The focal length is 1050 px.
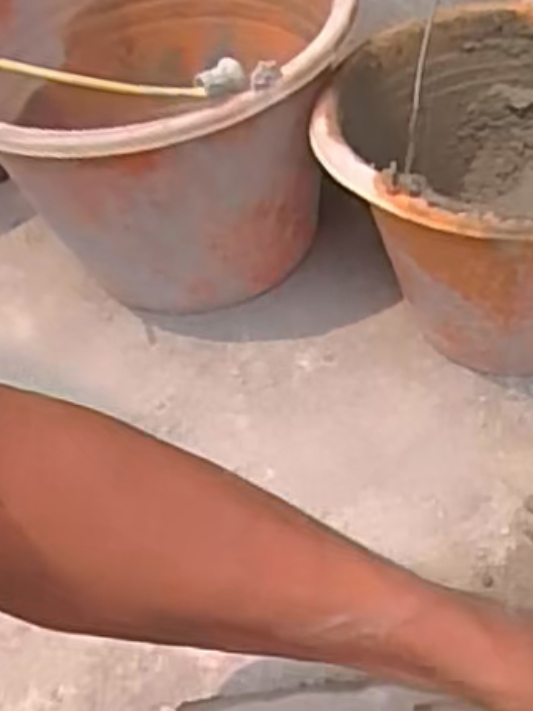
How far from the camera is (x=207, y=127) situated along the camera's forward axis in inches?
24.73

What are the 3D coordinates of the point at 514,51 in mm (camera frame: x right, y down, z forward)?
(173, -212, 719)

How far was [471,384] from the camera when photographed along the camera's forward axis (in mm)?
701

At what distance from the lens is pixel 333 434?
2.272 ft

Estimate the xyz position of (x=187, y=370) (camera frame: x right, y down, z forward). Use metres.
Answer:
(-0.055, 0.011, 0.753)

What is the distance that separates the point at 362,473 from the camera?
26.14 inches

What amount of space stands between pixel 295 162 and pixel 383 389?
16.6 cm

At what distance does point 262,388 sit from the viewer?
72.6 cm

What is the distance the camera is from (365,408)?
0.703m

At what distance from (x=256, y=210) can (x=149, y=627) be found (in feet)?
1.313

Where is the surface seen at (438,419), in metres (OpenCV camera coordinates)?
(0.115, 0.043, 0.689)

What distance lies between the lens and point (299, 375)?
2.384 feet

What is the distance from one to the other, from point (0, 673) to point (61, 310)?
0.304 metres

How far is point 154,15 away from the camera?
83.1cm

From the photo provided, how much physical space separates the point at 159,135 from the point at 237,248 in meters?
0.137

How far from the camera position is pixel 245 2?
80.5 cm
